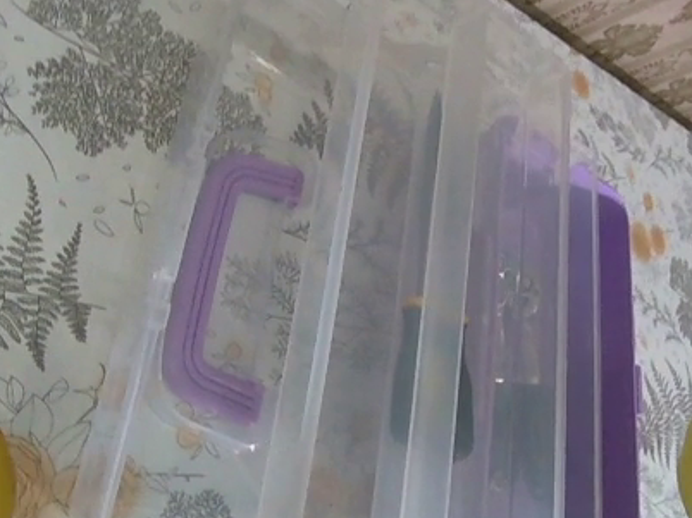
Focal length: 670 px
the point at x=682, y=286 depth from viewpoint: 68.9 centimeters
viewer distance to the point at x=142, y=164: 30.6 centimeters
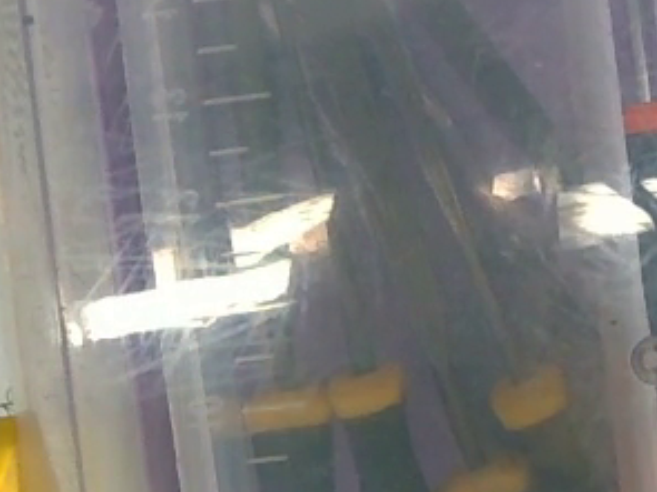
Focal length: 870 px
the point at x=366, y=174 depth from viewpoint: 11.1 centimeters
viewer distance to the point at x=448, y=130: 10.9 centimeters
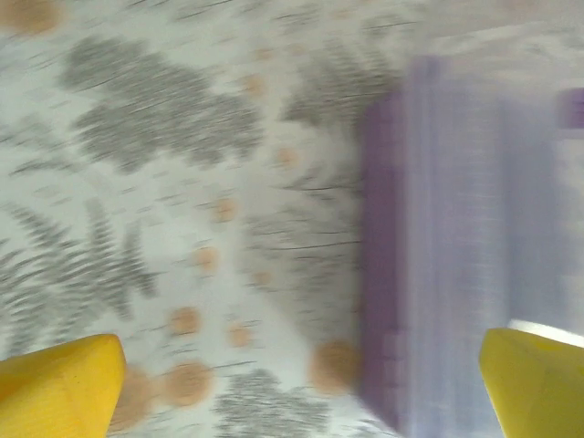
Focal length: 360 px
the point at x=368, y=282 depth from viewpoint: 27.9 centimeters
viewer distance to the point at x=24, y=43: 21.1 centimeters
